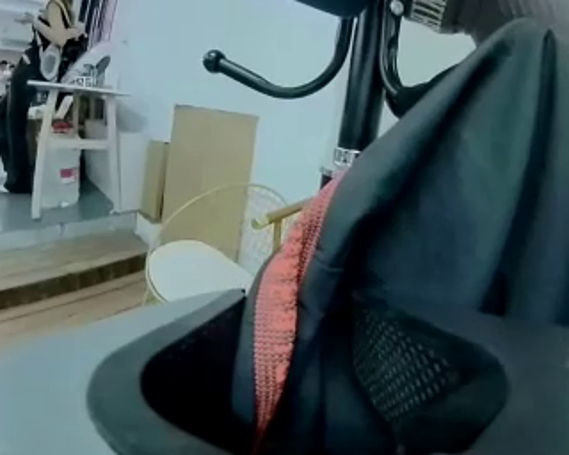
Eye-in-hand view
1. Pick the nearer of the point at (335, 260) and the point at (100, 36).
point at (335, 260)
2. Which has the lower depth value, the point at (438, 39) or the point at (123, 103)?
point at (438, 39)
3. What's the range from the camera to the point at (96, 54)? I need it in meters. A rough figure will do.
1.3
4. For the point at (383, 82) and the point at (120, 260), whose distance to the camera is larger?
point at (120, 260)
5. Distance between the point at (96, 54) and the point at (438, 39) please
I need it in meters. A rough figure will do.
1.9
